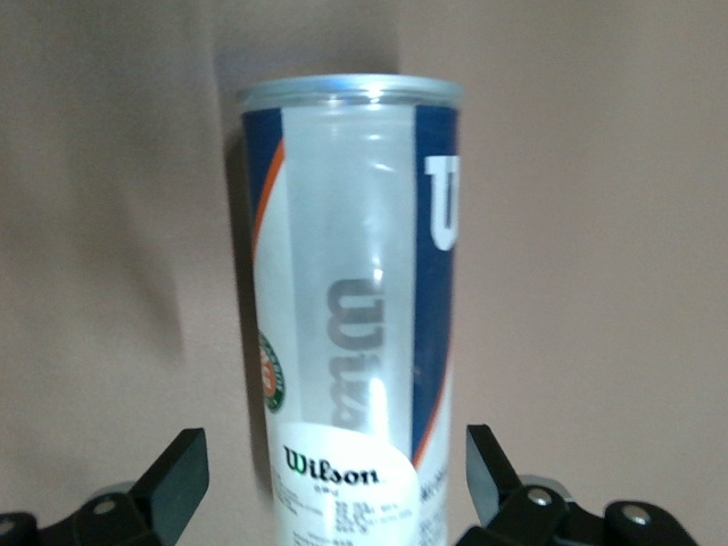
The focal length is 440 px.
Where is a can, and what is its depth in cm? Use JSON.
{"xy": [355, 159], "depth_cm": 13.0}
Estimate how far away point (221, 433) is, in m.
0.204
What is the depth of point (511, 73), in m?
0.206
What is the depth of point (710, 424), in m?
0.310
